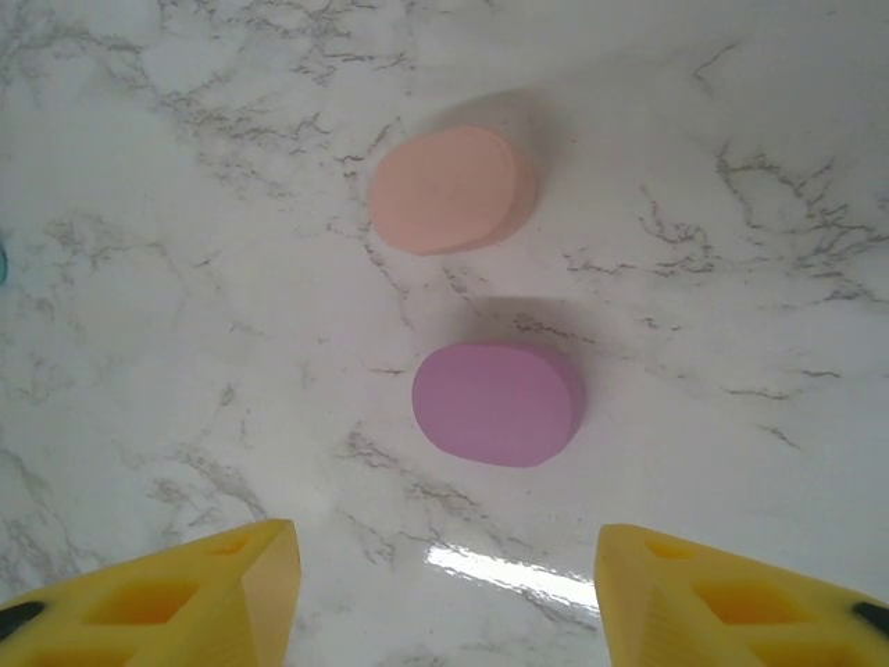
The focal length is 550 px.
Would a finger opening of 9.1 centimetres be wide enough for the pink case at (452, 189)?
Yes.

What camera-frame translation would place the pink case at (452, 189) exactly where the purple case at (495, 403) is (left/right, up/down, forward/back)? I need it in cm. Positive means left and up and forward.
-1.4, -7.1, -0.1

